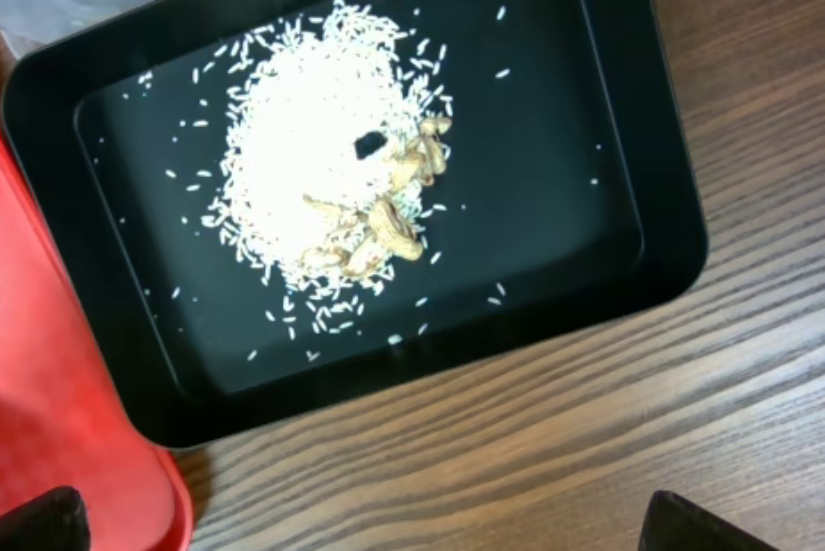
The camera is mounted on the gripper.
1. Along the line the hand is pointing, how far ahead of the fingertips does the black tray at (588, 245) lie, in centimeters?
19.5
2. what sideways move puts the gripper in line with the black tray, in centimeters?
right by 10.8
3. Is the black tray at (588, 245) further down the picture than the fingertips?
no
